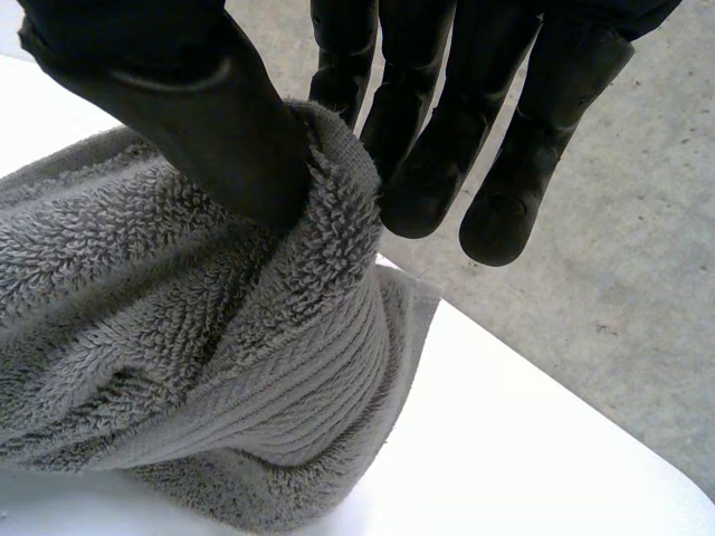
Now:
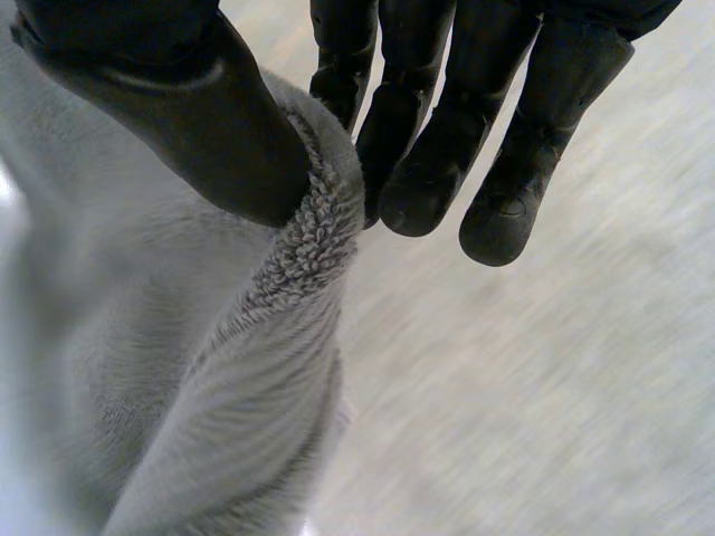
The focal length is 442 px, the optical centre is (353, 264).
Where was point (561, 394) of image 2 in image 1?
[682, 158]
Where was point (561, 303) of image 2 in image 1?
[670, 73]
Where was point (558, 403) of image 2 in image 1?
[679, 167]
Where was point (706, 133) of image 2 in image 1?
out of view
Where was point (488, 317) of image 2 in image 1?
[597, 110]
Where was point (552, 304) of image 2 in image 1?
[660, 77]
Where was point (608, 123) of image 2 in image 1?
out of view
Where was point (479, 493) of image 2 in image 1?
[617, 261]
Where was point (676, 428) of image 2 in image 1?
out of view
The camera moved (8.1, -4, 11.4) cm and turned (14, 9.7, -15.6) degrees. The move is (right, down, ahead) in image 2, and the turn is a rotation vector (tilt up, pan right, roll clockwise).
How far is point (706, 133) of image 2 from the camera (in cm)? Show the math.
In image 1: out of view, so can't triangulate
Depth by eye ≈ 52.9 cm
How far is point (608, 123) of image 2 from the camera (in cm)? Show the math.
In image 1: out of view, so can't triangulate
Depth by eye ≈ 56.3 cm
